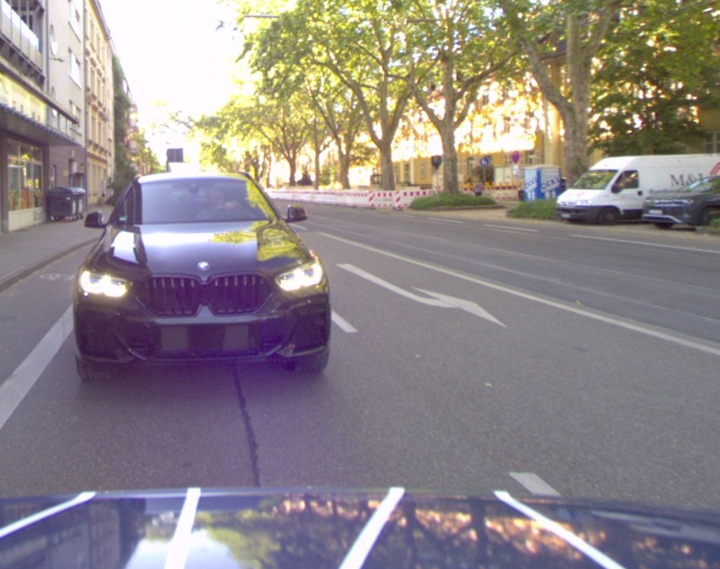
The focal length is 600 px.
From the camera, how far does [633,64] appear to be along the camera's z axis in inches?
1456

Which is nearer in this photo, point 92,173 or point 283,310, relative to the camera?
point 283,310

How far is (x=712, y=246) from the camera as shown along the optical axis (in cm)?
1790

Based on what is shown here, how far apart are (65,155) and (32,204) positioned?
7101mm

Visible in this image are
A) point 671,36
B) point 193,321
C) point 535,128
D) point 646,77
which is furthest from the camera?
point 535,128

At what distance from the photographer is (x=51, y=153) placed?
2183 centimetres

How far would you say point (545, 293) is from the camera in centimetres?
958

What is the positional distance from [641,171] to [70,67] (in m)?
24.5

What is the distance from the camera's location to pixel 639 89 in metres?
40.2

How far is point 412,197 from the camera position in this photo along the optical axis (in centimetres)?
3997

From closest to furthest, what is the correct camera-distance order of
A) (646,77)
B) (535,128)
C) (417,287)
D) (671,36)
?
(417,287)
(671,36)
(646,77)
(535,128)

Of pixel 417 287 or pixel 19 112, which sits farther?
pixel 19 112

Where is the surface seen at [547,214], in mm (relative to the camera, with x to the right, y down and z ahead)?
(6676, -2885, 25958)

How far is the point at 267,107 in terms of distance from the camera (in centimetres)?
6398

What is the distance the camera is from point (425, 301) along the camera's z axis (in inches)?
349

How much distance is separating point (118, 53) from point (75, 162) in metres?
26.8

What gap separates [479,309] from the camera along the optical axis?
851cm

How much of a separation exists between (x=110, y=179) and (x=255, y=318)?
47010 millimetres

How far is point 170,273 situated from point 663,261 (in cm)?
1159

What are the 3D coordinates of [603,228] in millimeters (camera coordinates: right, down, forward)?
(7550, -2062, 22975)

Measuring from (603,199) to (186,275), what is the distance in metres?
21.0

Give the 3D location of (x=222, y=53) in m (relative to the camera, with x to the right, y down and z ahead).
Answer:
(-17.58, -29.24, 71.93)
